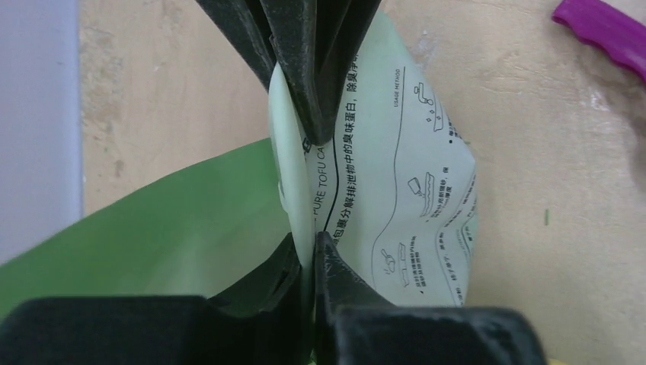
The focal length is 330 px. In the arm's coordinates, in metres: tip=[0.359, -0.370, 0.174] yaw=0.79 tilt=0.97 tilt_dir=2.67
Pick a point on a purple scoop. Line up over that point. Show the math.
Purple scoop: at (606, 30)
Where the gripper would land: (389, 226)
Offset right in the image ≈ 0.154 m
Offset up in the image ≈ 0.136 m
Image right, in the arm's axes = (cos(yaw), sin(yaw)) = (cos(0.79), sin(0.79)) = (0.704, 0.710)
Image up, in the arm's axes = (-sin(yaw), cos(yaw)) = (-0.710, 0.704)
Move = offset right · image right + offset up · image up = 0.154 · (0.704, 0.710) + 0.136 · (-0.710, 0.704) = (0.012, 0.205) m
New position = tip + move = (0.359, -0.370) + (0.012, 0.205) = (0.371, -0.165) m
Distance to move = √(0.012² + 0.205²) = 0.205 m
Already lined up (within 0.02 m)? 0.205 ≥ 0.02, so no
